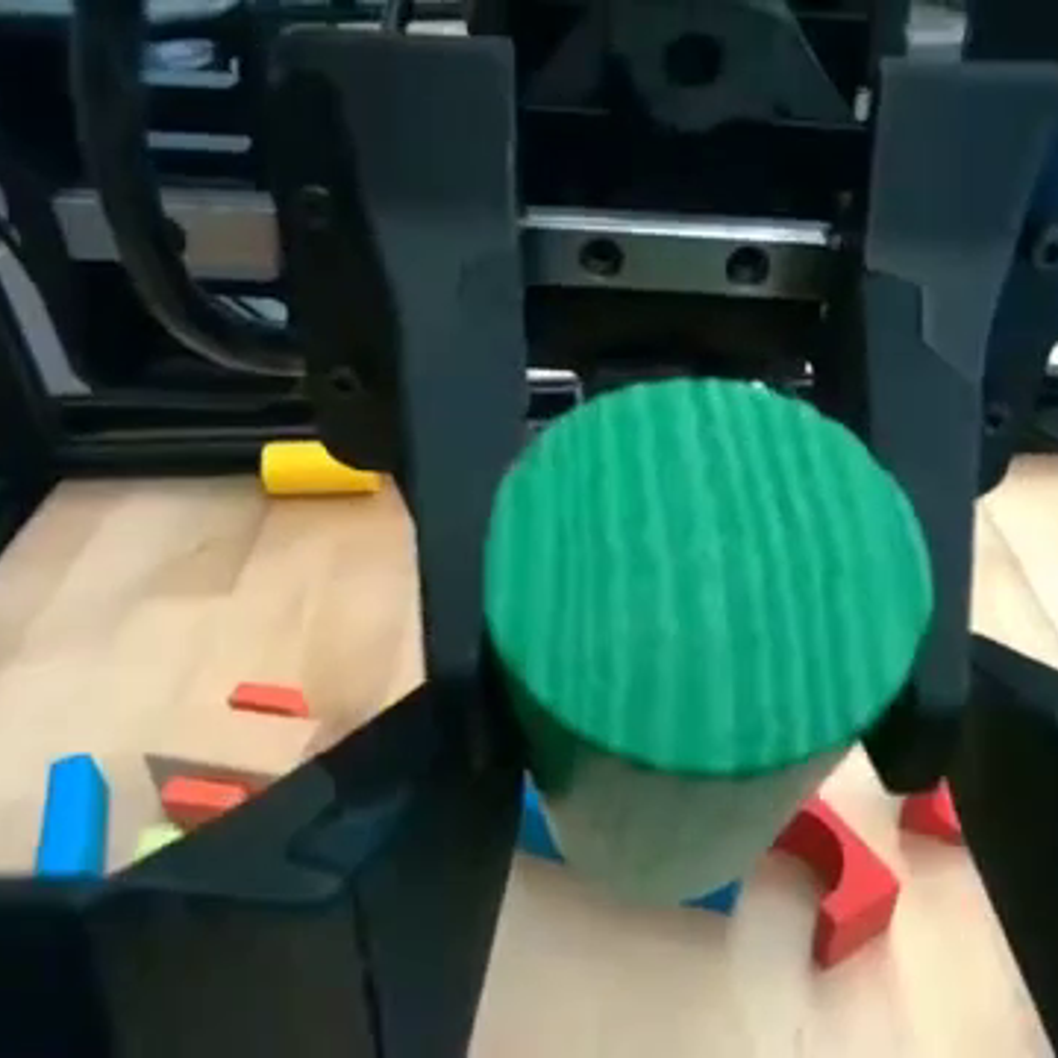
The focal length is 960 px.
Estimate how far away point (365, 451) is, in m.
0.137
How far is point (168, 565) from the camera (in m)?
0.511
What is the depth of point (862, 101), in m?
0.134
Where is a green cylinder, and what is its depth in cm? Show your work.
Location: (706, 589)
Edge pixels: (509, 689), (924, 561)
Span in pixels = sqrt((924 - 509)**2 + (689 - 561)**2) = 434 px
True span ~ 3.0 cm
Depth = focal length * true span / span in pixels = 960 * 3.0 / 434 = 6.6 cm
